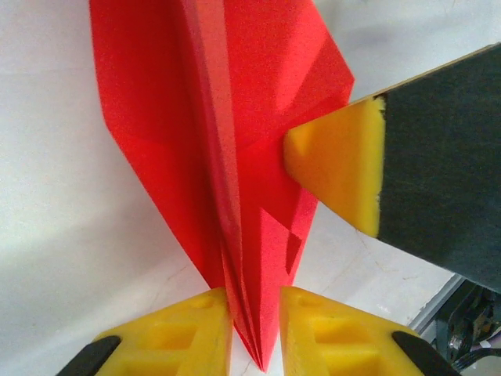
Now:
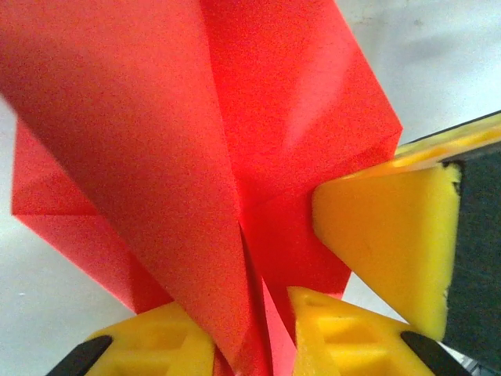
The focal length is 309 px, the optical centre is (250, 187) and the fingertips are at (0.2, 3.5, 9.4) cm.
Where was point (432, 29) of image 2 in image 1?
[374, 18]
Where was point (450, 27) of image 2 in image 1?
[390, 18]
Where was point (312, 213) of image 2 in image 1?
[284, 153]
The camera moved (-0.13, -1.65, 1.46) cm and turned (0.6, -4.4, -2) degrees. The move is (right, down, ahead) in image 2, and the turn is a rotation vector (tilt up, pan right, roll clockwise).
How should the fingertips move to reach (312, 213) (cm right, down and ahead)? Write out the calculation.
Same point in image 1: (284, 153)
Lens distortion: small
Corrected for the turn = (284, 153) rotated by (-0.6, 4.4, 2) degrees = (309, 158)
Shift in y = 158 - 213 = -55 px
Pixels from centre = 158 - 187 = -29 px
Depth = (focal length * move down - pixels from centre * move ahead) / shift = (309 * (-1.65) - (-29) * 1.46) / (-55) = (-509.85 - (-42.34)) / (-55) = -467.51 / (-55) = 8.5 cm
Right of the camera = (x - centre x) * depth / focal length = (312 - 250) * 8.5 / 309 = 1.7 cm
Down from the camera = (y - centre y) * depth / focal length = (213 - 187) * 8.5 / 309 = 0.7 cm
From the fingertips = (right, down, depth) - fingertips = (1.7, 0.7, 8.5) - (0.2, 3.5, 9.4) = (1.5, -2.8, -0.9) cm
If I closed now, would that point be between the fingertips? no
